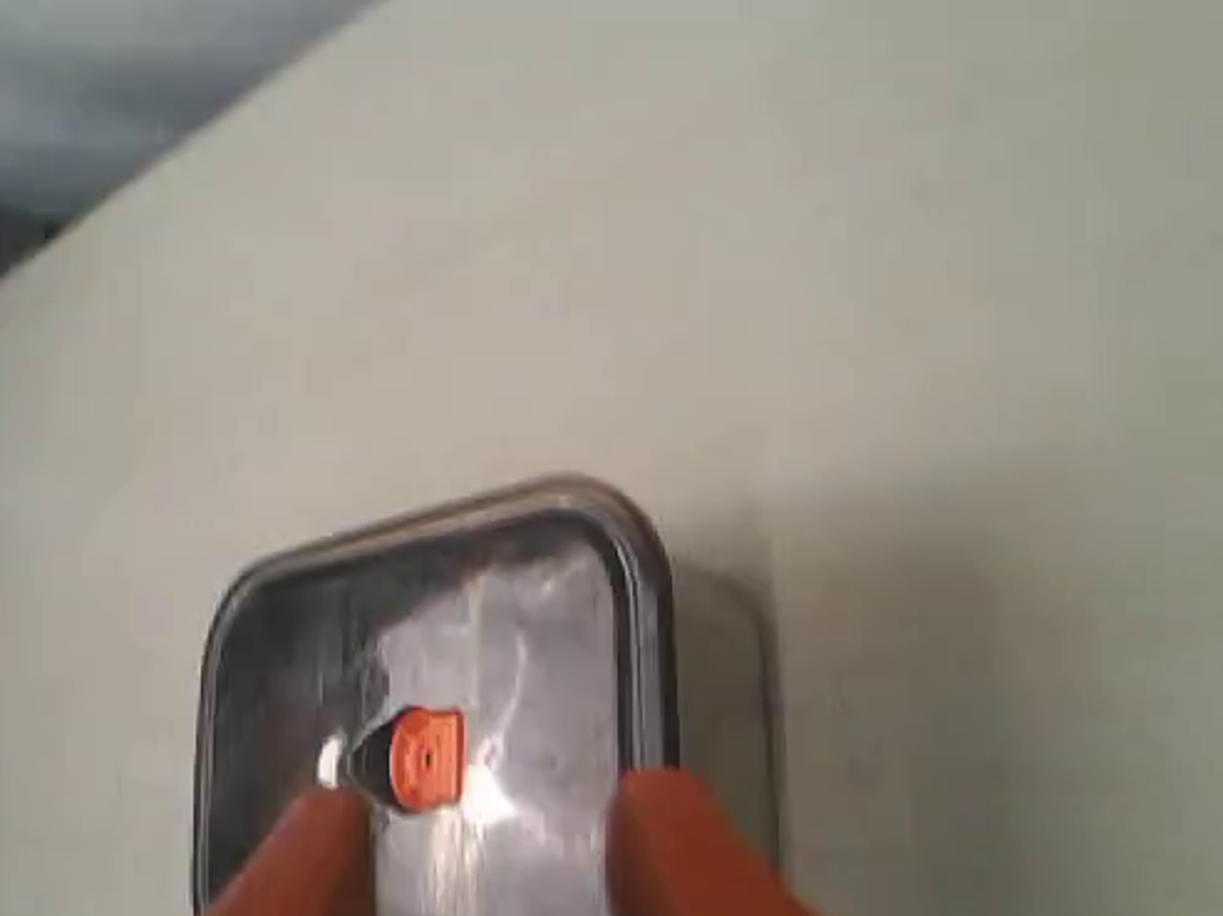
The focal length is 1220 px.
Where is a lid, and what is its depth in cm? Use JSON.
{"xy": [445, 745], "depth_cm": 36.3}
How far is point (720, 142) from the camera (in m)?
0.462
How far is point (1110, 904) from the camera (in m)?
0.303
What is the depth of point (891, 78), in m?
0.417
